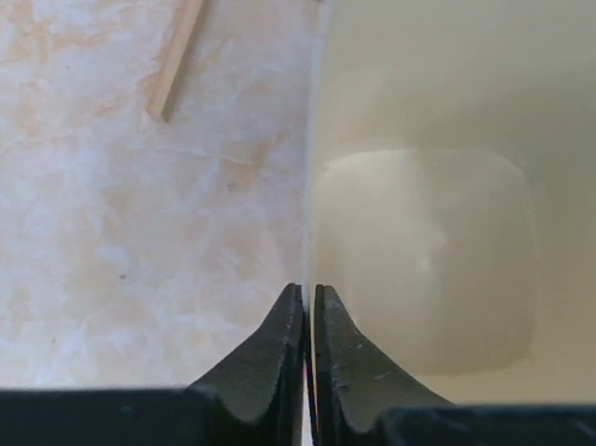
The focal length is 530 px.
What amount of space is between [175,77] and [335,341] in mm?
311

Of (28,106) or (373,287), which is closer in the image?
(373,287)

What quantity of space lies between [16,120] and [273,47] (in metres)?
0.193

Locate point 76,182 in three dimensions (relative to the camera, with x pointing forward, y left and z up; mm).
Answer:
(379, 157, 29)

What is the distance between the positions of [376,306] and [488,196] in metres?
0.095

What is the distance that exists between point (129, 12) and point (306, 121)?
154 mm

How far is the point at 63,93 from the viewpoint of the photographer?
0.384m

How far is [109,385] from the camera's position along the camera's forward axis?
0.378m

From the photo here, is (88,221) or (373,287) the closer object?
(373,287)

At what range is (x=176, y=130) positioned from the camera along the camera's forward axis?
0.389 metres

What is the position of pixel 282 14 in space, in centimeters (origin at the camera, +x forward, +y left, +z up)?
(40.5, 1.2, 16.0)

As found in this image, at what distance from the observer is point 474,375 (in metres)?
0.314

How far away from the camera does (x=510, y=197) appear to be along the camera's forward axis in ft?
1.020

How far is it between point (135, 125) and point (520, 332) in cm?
29.5

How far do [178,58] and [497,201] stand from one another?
0.235 metres

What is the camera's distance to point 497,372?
31.0 cm

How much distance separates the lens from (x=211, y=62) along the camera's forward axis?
0.396m

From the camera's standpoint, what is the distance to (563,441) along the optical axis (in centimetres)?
3.1

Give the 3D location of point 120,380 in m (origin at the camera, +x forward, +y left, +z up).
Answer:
(0.368, 0.123, -0.110)

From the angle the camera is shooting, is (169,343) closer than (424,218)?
No

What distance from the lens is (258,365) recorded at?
0.090 m
